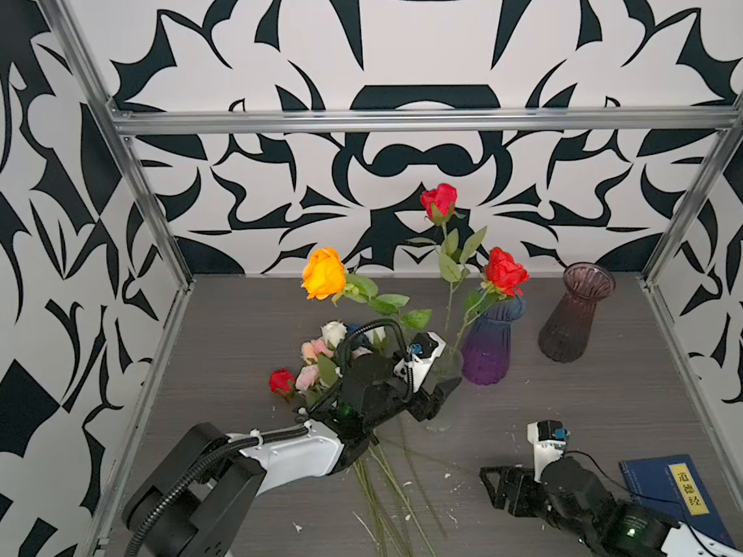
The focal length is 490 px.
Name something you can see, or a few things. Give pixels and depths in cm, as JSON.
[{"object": "purple blue glass vase", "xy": [485, 350], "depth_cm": 107.2}, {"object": "dark maroon glass vase", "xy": [565, 333], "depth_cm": 101.7}]
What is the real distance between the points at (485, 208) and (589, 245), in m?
0.292
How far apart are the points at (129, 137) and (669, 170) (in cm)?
112.3
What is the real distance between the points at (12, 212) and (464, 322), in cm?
70.7
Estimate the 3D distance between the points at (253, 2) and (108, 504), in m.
0.929
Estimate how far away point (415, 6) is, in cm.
82.1
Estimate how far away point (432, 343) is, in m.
0.745
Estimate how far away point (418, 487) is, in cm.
90.1
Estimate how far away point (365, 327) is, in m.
0.626
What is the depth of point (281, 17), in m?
0.836
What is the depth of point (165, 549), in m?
0.448
